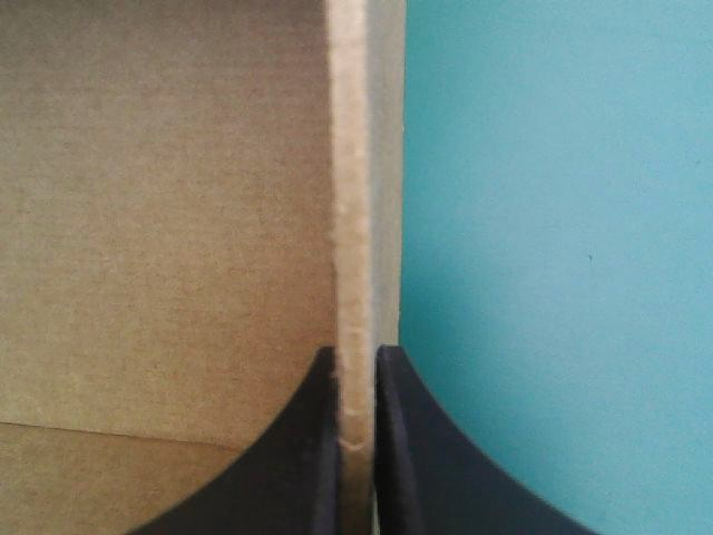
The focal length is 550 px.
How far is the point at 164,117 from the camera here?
17.5 centimetres

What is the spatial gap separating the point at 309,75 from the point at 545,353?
243mm

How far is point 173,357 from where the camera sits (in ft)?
0.631

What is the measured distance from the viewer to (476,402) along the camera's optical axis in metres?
0.339

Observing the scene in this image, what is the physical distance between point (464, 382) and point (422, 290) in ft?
0.207

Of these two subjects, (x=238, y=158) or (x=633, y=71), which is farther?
(x=633, y=71)

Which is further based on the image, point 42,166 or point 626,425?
point 626,425

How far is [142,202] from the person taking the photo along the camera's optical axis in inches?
7.17

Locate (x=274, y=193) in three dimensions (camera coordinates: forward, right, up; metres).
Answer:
(0.177, -0.026, 0.016)

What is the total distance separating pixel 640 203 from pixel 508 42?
0.461ft

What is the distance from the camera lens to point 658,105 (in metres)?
0.348

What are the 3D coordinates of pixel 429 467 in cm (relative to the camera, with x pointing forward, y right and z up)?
(7.5, 1.0, -3.1)

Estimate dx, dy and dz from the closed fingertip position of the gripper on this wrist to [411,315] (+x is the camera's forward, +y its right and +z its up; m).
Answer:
(0.238, 0.036, -0.017)

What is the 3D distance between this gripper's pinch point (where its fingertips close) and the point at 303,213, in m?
0.071

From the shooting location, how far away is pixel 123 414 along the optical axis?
0.649 ft

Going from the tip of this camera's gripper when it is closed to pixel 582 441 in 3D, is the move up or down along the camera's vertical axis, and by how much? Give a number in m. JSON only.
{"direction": "down", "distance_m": 0.083}

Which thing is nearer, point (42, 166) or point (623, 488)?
point (42, 166)

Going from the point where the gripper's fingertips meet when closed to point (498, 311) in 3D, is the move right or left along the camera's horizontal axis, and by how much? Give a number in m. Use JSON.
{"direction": "right", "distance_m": 0.089}

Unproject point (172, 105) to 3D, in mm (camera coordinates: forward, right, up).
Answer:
(174, -58, 43)

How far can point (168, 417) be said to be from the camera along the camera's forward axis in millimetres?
196

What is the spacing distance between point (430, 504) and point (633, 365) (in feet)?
0.985

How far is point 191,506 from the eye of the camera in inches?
2.53

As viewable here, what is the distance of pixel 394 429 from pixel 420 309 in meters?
0.276

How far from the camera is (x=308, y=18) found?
16.4 cm

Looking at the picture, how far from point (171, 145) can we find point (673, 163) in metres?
0.301
